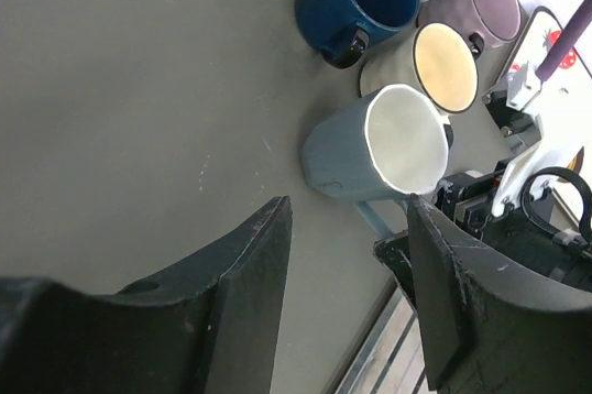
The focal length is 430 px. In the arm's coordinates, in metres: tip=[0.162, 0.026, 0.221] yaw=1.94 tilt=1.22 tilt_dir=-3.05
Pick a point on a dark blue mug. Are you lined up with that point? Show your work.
Dark blue mug: pixel (336, 10)
Spot straight below the gripper: (178, 236)
Gap right in the image ~ 0.094 m
Gap up in the image ~ 0.189 m
Image right, in the arm's axes = (cos(yaw), sin(yaw)) = (cos(1.94), sin(1.94)) = (-0.361, 0.933)
Image up, in the arm's axes = (-sin(yaw), cos(yaw)) = (-0.933, -0.361)
Move = gap right * image right + gap up * image up = 0.094 * (-0.361, 0.933) + 0.189 * (-0.933, -0.361) = (-0.210, 0.019) m
Goal = tip + move = (0.162, 0.026) + (-0.210, 0.019) = (-0.048, 0.045) m
Distance to move = sqrt((-0.210)**2 + 0.019**2) = 0.211 m
Lined up (within 0.02 m)? 0.211 >= 0.02, so no
